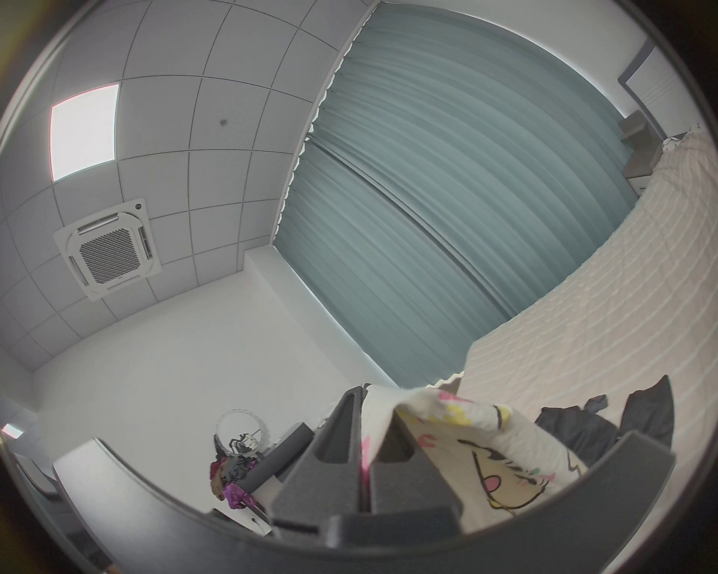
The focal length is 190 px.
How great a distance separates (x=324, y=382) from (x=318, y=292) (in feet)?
3.746

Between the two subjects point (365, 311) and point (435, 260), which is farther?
point (365, 311)

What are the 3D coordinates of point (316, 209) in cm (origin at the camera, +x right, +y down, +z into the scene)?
(-47.2, -86.2, 205.0)

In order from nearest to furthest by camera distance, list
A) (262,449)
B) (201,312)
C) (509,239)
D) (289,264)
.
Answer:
(509,239), (262,449), (201,312), (289,264)

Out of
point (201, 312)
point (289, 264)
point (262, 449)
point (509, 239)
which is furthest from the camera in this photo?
point (289, 264)

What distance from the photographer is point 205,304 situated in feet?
6.931

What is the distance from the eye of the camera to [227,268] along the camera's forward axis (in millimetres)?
2438

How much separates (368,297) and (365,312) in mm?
195

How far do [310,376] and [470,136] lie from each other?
278.3 centimetres

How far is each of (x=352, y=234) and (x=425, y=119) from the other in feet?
3.885

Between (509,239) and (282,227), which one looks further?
(282,227)

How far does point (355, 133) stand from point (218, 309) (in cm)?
254.2

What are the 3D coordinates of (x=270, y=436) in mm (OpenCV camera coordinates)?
(-915, 1550, 1586)

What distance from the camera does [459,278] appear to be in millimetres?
1427

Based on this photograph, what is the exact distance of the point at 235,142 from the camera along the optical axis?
4.266ft

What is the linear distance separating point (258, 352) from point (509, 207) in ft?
9.120

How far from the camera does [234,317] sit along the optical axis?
2.208 meters

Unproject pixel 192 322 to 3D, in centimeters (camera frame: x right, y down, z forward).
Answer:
(-202.7, 43.0, 189.1)

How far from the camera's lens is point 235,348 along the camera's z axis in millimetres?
1985

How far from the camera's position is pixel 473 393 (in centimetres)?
78.8

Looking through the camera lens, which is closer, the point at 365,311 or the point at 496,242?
the point at 496,242

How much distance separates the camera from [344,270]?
83.17 inches

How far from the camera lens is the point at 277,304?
2333mm
